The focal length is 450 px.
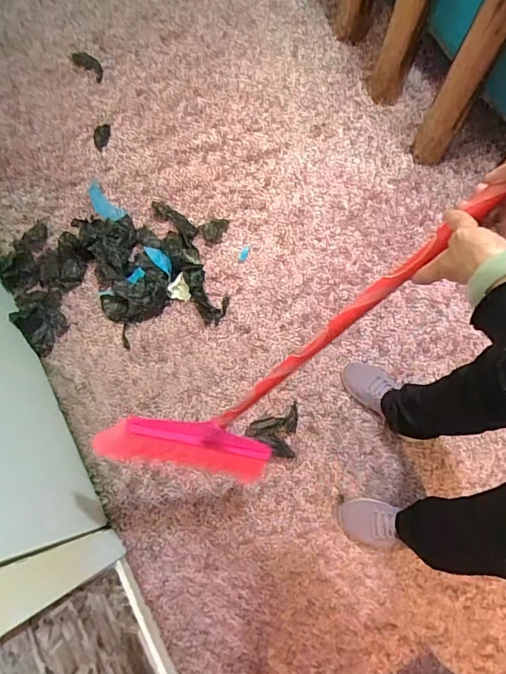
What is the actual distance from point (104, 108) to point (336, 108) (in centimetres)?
68.5

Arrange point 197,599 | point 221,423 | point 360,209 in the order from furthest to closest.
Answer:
point 360,209
point 197,599
point 221,423

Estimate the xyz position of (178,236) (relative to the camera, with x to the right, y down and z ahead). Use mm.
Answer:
(-196, -263, 1190)

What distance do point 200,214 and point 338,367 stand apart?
55.6 centimetres

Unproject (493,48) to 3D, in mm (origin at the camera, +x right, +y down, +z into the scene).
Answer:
(543, -653, 1029)

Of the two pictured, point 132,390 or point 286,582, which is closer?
point 286,582

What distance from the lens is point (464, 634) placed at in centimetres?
96.0

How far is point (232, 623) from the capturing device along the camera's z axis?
0.955m

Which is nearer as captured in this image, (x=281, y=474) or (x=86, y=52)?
(x=281, y=474)

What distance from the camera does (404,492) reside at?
1044 mm

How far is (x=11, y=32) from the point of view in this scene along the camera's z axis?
1.413 m

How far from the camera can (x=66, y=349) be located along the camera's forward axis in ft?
3.697

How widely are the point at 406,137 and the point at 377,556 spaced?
1.129 metres

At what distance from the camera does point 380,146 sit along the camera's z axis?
4.339ft

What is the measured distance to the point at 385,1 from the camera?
56.26 inches

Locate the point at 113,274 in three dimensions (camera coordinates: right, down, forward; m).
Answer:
(-0.354, -0.158, 1.156)

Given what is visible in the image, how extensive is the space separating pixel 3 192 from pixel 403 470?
1.255 m

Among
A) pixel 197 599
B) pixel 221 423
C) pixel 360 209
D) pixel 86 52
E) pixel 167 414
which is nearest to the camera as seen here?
pixel 221 423

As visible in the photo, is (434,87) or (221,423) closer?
(221,423)

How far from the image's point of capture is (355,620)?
964mm

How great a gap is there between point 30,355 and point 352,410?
0.786m

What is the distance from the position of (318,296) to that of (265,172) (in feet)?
1.311

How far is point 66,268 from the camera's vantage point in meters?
1.169
